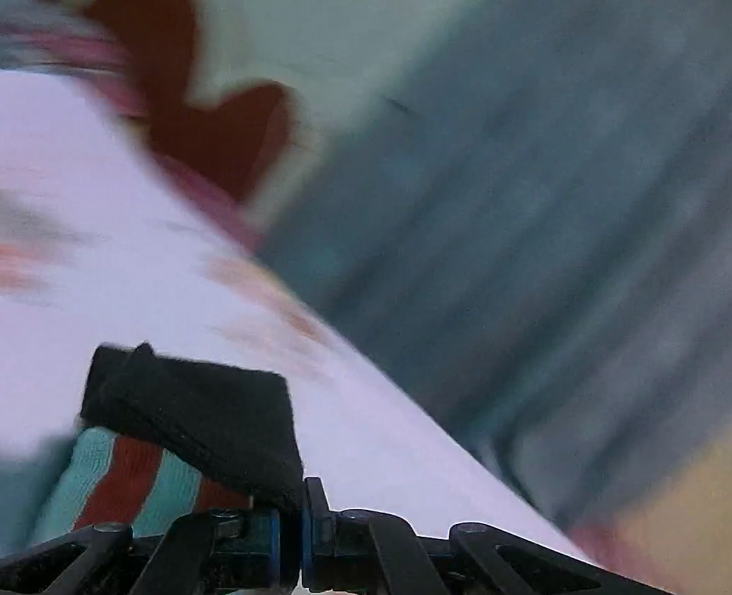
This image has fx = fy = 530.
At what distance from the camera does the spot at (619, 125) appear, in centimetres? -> 131.4 centimetres
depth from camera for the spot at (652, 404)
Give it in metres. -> 1.438 metres
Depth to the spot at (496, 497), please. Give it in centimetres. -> 47.6 centimetres
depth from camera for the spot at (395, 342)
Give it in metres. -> 1.518 metres
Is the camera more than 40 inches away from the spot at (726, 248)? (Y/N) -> Y
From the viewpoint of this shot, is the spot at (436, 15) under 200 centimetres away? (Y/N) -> Y
